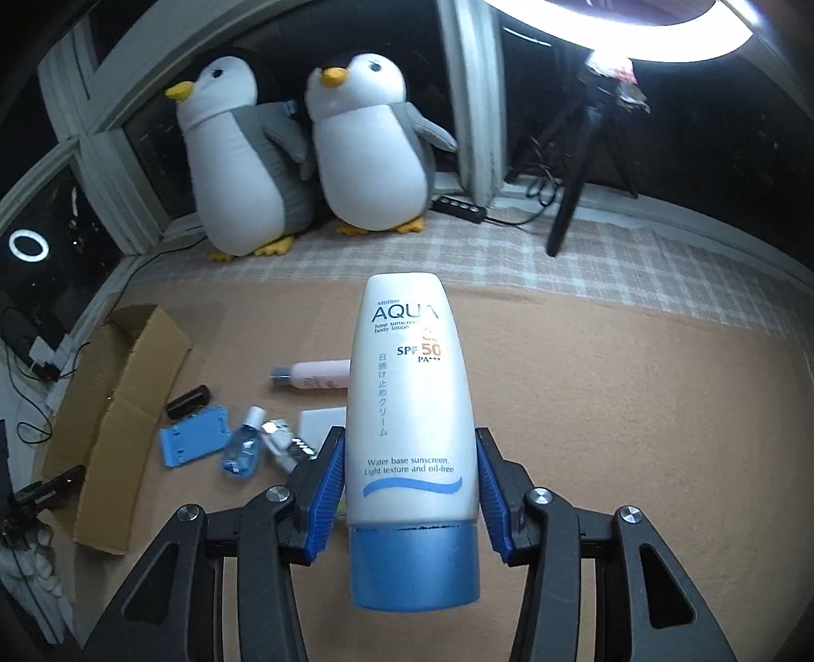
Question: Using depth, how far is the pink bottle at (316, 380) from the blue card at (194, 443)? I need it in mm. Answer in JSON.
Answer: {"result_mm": 128}

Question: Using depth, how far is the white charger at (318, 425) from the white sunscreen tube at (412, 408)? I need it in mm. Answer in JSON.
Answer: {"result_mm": 112}

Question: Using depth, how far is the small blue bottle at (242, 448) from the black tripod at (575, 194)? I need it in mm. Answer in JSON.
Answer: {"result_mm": 357}

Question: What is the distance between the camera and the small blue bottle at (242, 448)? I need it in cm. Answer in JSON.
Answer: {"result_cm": 20.1}

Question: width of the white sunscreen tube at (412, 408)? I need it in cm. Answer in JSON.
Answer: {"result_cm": 4.4}

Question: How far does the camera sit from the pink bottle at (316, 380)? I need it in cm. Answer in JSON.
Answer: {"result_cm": 22.1}

